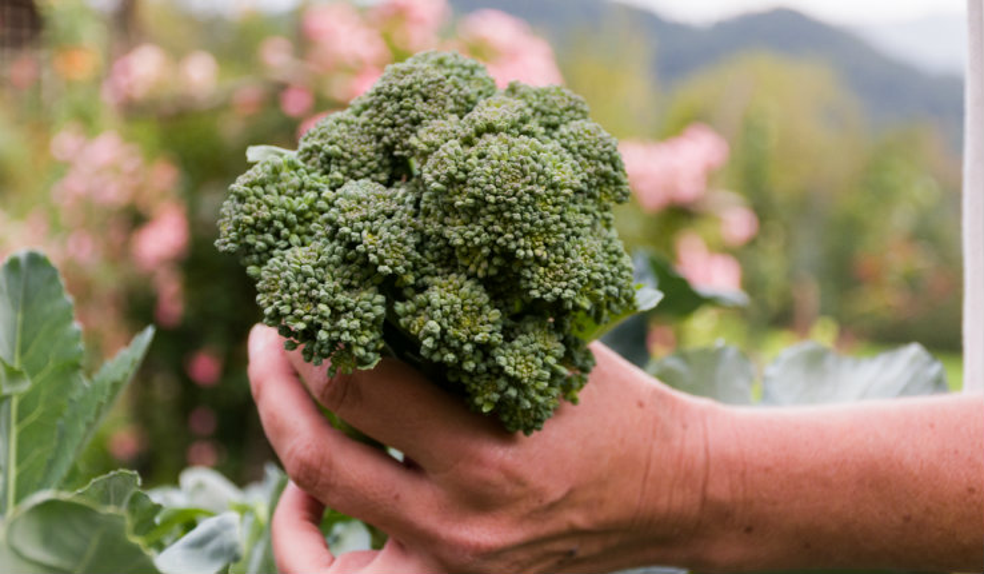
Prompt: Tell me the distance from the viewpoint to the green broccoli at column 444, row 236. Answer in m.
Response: The depth is 0.36m.

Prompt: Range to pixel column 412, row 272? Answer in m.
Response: It's roughly 0.36m from the lens.

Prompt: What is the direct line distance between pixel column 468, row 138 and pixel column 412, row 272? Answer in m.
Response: Roughly 0.05m.

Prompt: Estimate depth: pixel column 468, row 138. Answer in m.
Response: About 0.36m.

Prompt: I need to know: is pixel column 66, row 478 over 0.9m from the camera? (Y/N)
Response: N

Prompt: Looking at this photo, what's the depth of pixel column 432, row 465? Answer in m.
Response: About 0.37m.

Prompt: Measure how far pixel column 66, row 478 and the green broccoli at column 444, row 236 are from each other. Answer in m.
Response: Around 0.18m, point to point.

